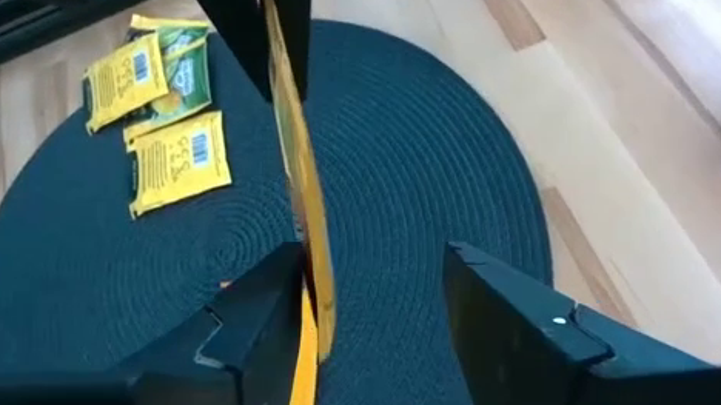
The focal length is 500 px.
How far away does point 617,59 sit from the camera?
1.015 ft

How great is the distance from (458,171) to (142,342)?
213 mm

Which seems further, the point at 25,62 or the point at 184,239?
the point at 25,62

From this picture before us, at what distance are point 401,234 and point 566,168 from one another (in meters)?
0.100

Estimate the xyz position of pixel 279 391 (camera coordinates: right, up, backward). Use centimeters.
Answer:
(-1.4, -3.2, -8.4)

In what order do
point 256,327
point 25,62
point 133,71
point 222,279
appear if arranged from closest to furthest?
point 256,327 → point 222,279 → point 133,71 → point 25,62

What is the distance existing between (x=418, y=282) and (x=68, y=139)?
0.956 feet

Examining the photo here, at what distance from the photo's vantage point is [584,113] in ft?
0.981

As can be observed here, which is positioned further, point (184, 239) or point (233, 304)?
point (184, 239)

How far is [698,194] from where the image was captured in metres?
0.267

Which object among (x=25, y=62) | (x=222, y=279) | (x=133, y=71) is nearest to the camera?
(x=222, y=279)

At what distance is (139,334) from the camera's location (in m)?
0.296

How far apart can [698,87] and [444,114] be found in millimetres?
143

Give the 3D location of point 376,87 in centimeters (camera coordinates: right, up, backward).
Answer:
(1.0, 7.8, -33.6)

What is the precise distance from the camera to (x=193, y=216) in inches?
12.70

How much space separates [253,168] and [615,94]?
22.7 centimetres

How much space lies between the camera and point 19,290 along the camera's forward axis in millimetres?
327

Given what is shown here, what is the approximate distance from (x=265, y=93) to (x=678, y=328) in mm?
230

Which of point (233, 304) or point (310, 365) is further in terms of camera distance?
point (310, 365)

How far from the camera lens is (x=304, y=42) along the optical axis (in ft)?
0.363

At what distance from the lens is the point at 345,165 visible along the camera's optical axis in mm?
315

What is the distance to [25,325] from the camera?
12.40 inches

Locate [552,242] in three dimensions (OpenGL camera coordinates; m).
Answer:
(0.101, -0.021, -0.272)
